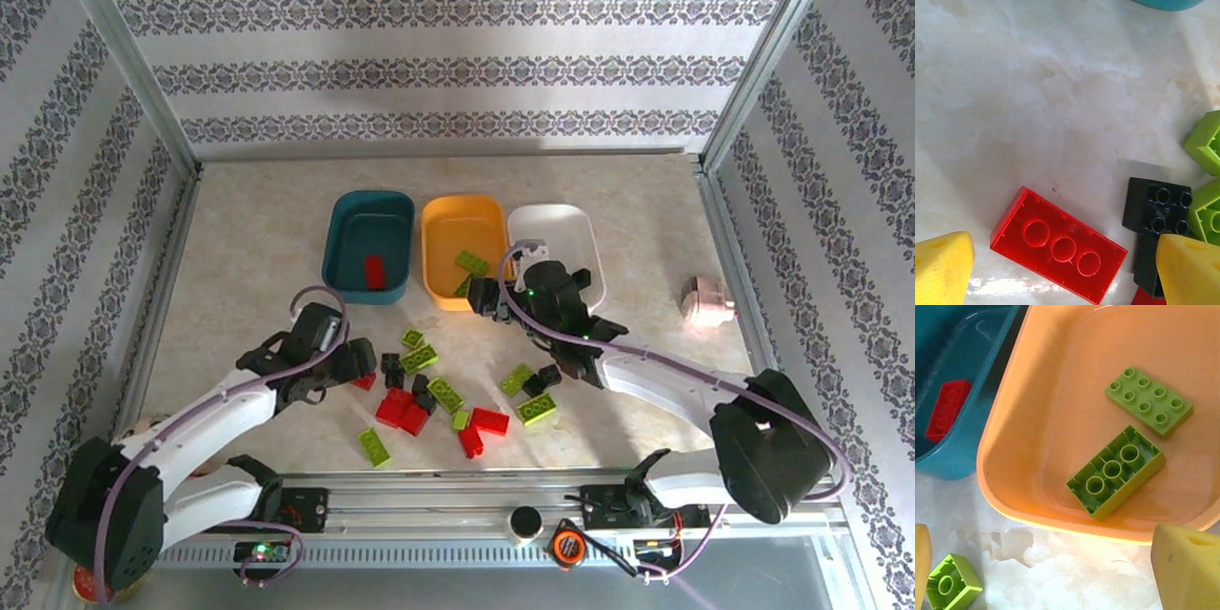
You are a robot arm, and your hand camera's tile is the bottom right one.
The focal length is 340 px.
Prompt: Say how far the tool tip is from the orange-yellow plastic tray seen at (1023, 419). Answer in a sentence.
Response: The straight-line distance between the gripper tips and the orange-yellow plastic tray seen at (1023, 419) is 18.3 centimetres.

